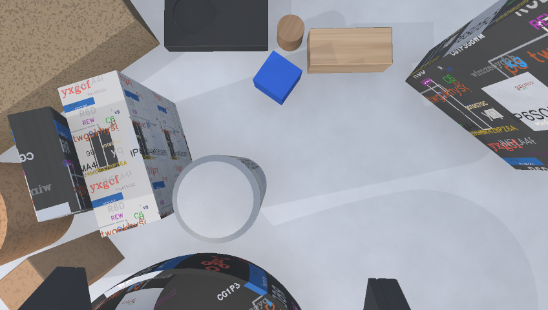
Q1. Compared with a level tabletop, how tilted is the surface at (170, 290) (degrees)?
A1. 0°.

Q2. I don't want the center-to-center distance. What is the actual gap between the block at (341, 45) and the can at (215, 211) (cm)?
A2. 9.9 cm.

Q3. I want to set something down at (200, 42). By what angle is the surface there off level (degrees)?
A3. 1°.

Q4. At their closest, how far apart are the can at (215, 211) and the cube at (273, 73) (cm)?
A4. 6.0 cm.

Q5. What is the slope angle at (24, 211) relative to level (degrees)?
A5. 89°.

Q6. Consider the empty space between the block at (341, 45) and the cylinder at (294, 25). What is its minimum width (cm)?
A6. 0.4 cm.

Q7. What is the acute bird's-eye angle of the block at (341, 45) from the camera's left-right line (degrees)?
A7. 1°.

